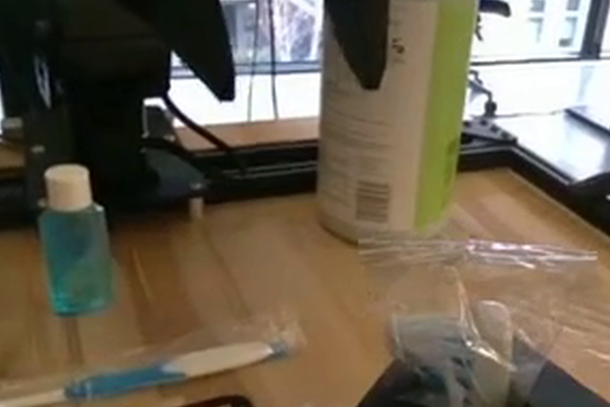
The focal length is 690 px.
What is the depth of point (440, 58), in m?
0.467
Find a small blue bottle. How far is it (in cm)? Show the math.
Location: (73, 222)
Edge pixels: (62, 164), (86, 312)
Apparent size = √((86 - 62)² + (312 - 164)²) = 150 px
Real size ≈ 9.2 cm
Distance from the camera = focal length · real size / apparent size = 690 · 9.2 / 150 = 42.3 cm
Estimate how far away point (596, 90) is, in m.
3.728
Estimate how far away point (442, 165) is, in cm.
51.4
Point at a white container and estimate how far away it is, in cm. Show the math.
Location: (395, 124)
Edge pixels: (322, 87), (463, 106)
Apparent size = √((463 - 322)² + (106 - 87)²) = 142 px
Real size ≈ 10.3 cm
Distance from the camera = focal length · real size / apparent size = 690 · 10.3 / 142 = 50.0 cm
